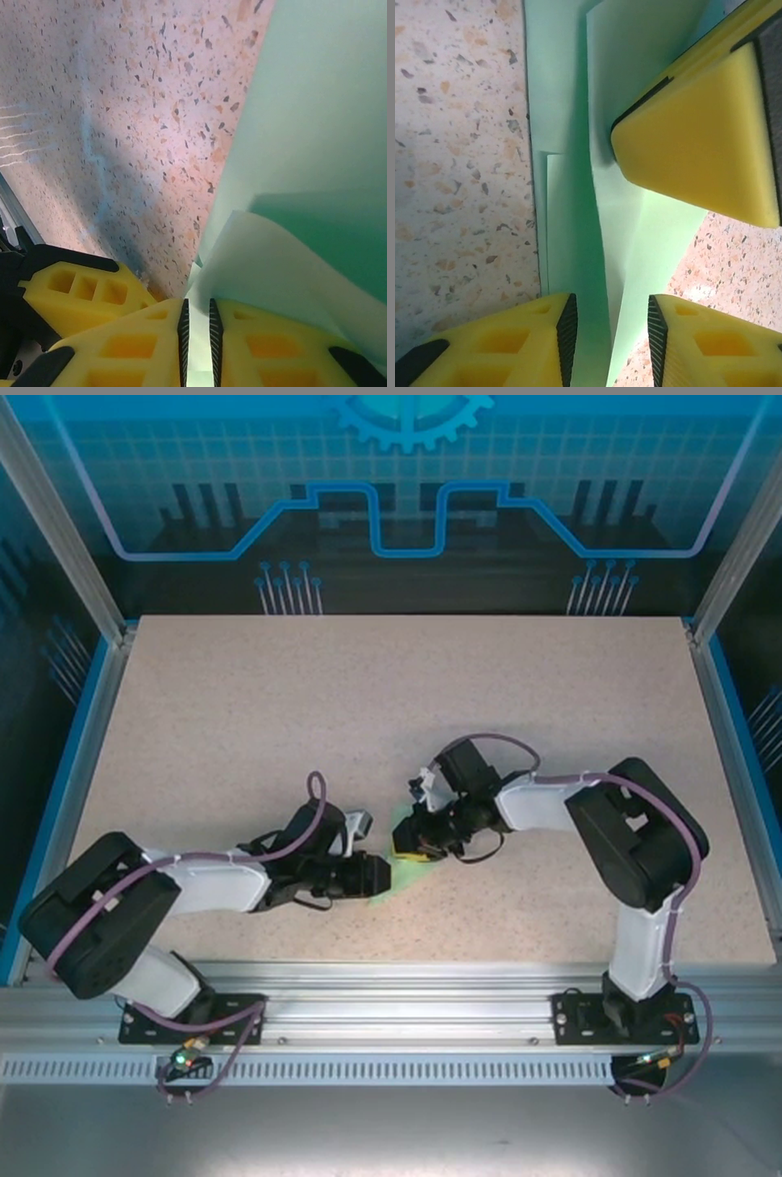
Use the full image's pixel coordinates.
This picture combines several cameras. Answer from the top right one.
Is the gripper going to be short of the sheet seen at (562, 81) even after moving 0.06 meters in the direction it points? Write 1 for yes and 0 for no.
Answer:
0
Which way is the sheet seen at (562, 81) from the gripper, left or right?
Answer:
left
